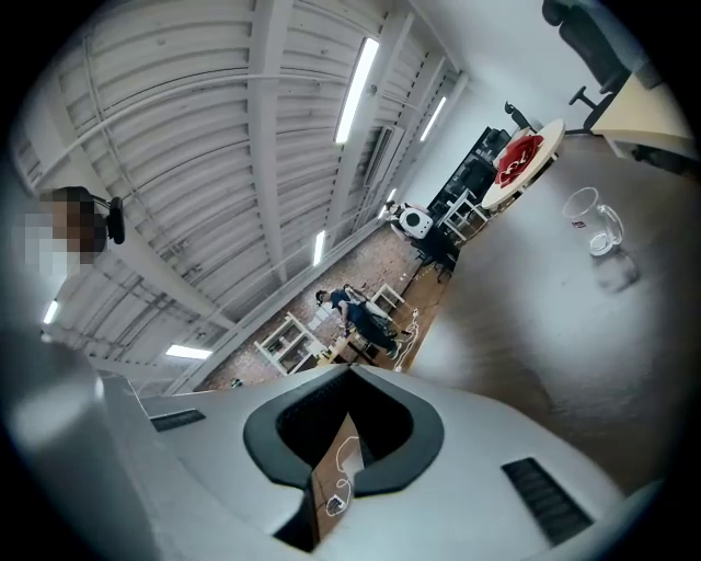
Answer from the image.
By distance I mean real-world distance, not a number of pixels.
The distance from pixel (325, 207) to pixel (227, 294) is 3.06 metres.
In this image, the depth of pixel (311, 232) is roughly 4.29 metres.
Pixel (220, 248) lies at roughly 2.23 metres from the camera.
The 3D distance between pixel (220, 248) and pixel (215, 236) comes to 0.28 metres.
